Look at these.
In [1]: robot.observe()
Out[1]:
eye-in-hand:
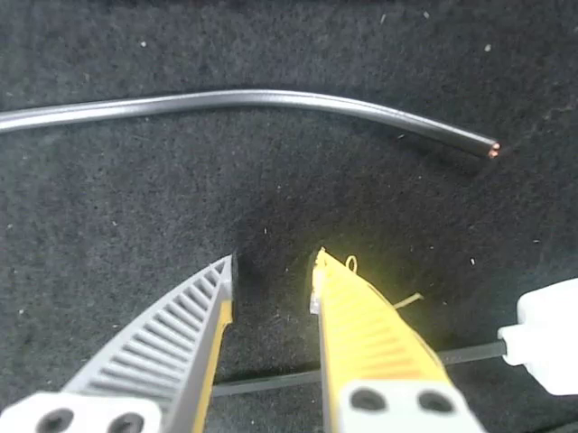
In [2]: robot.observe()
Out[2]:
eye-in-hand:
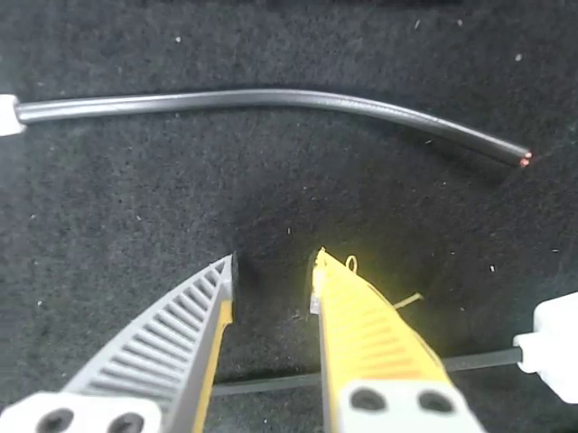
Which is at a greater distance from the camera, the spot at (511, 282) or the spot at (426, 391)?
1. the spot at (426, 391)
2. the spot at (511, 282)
2. the spot at (511, 282)
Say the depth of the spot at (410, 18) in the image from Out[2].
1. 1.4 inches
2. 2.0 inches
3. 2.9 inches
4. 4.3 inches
4. 4.3 inches
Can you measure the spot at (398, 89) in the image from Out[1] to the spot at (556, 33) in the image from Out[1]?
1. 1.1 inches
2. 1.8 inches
2. 1.8 inches
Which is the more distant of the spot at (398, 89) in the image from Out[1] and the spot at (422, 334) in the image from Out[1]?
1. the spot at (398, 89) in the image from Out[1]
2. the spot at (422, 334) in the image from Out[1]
2. the spot at (422, 334) in the image from Out[1]
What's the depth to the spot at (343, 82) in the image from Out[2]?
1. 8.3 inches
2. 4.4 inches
2. 4.4 inches
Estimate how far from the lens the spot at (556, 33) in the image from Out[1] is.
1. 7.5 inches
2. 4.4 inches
2. 4.4 inches
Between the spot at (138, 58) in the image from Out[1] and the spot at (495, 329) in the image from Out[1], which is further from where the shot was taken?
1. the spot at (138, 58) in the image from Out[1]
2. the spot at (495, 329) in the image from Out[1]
2. the spot at (495, 329) in the image from Out[1]
